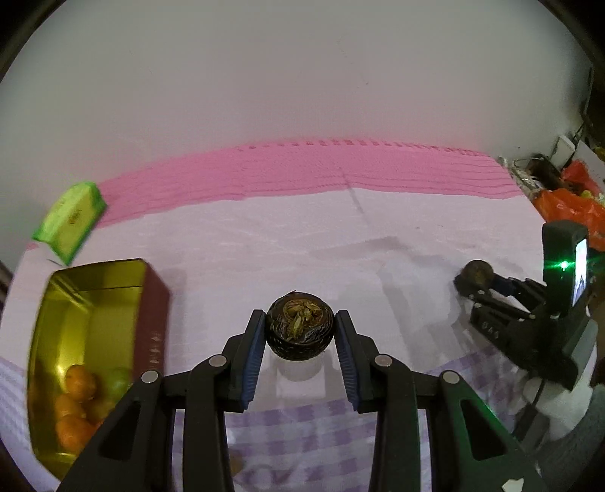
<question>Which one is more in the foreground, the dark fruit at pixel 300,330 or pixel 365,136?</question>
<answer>dark fruit at pixel 300,330</answer>
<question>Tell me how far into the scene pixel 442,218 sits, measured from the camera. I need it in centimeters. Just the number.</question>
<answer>28.5</answer>
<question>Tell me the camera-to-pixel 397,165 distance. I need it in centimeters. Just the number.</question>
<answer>35.6</answer>
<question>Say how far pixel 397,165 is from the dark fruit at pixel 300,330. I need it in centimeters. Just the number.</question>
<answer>35.9</answer>
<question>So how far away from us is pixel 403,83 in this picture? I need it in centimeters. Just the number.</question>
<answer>30.6</answer>
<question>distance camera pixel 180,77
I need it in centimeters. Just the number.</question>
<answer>24.8</answer>
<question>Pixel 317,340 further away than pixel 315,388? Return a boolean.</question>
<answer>false</answer>
